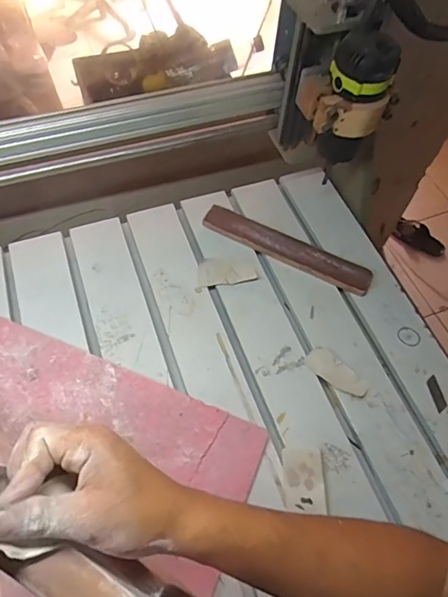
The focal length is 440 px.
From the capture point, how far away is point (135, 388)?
634 millimetres

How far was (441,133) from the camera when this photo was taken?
1.256 m

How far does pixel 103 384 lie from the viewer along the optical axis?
2.078 feet

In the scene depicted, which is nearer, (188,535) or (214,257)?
(188,535)

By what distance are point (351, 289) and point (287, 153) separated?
0.820 feet

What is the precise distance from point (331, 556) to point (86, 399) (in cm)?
41.2

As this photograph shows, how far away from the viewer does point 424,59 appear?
3.562 feet

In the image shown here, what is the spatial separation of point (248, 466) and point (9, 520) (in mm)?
379

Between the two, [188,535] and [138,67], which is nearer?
[188,535]

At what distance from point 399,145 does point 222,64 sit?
69.7cm

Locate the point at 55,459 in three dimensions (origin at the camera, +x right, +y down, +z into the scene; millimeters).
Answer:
(-108, 103, 283)

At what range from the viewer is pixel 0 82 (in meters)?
0.949

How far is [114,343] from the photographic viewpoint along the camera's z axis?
26.52 inches

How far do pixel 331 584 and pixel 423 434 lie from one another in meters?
0.380

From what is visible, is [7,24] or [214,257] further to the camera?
[7,24]

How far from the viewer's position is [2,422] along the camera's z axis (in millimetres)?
599

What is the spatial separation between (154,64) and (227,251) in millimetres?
473

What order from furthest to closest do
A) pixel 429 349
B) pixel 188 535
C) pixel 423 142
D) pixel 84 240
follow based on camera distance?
pixel 423 142 > pixel 84 240 > pixel 429 349 > pixel 188 535

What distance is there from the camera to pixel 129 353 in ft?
2.197

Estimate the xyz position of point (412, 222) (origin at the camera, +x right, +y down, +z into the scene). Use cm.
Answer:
(76.5, -30.7, 178.6)

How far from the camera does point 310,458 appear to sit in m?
0.589

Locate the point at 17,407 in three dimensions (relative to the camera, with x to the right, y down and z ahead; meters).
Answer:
(-0.286, 0.151, 0.611)

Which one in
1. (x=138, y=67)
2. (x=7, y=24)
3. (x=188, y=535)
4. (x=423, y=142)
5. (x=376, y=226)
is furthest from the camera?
(x=376, y=226)
